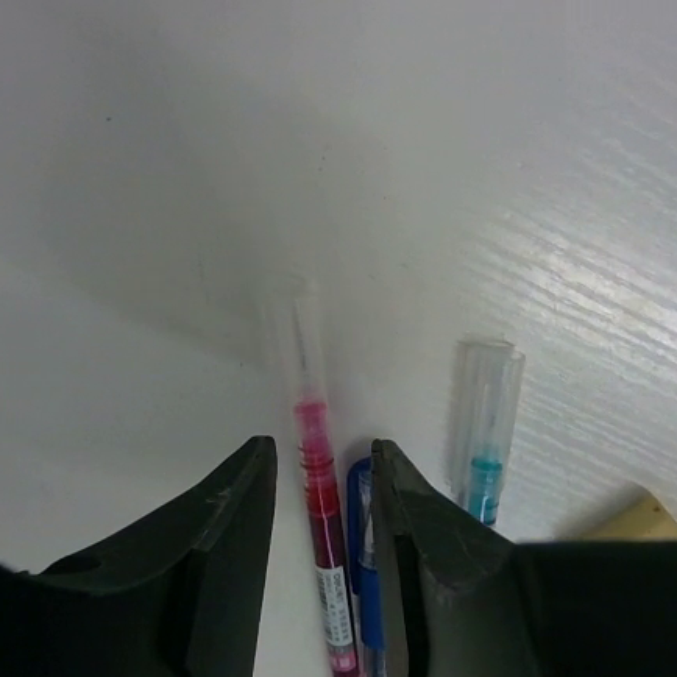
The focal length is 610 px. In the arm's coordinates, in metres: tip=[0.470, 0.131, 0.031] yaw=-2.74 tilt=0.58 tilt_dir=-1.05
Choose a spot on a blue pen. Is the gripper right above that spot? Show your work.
Blue pen: at (365, 593)
Spot straight below the gripper: (328, 419)
Offset right in the picture ≈ 0.011 m
Offset up in the picture ≈ -0.056 m
Picture right, in the arm's axes = (cos(yaw), sin(yaw)) = (cos(-2.74), sin(-2.74)) = (-0.920, -0.391)
Picture up, in the arm's axes = (-sin(yaw), cos(yaw)) = (0.391, -0.920)
Move = offset right × picture right + offset up × picture up = 0.011 × (-0.920, -0.391) + (-0.056) × (0.391, -0.920) = (-0.032, 0.047) m
Target = tip + move = (0.470, 0.131) + (-0.032, 0.047) = (0.438, 0.178) m
Distance to move = √((-0.032)² + 0.047²) = 0.057 m
Lined up (within 0.02 m)? 0.057 ≥ 0.02, so no
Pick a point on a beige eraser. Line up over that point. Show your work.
Beige eraser: at (646, 521)
Spot straight below the gripper: (328, 419)
Offset right in the picture ≈ 0.088 m
Offset up in the picture ≈ -0.025 m
Picture right, in the arm's axes = (cos(yaw), sin(yaw)) = (cos(-2.74), sin(-2.74)) = (-0.920, -0.391)
Picture up, in the arm's axes = (-sin(yaw), cos(yaw)) = (0.391, -0.920)
Move = offset right × picture right + offset up × picture up = 0.088 × (-0.920, -0.391) + (-0.025) × (0.391, -0.920) = (-0.091, -0.011) m
Target = tip + move = (0.470, 0.131) + (-0.091, -0.011) = (0.379, 0.120) m
Distance to move = √((-0.091)² + (-0.011)²) = 0.092 m
Lined up before moving (within 0.02 m)? 0.092 ≥ 0.02, so no
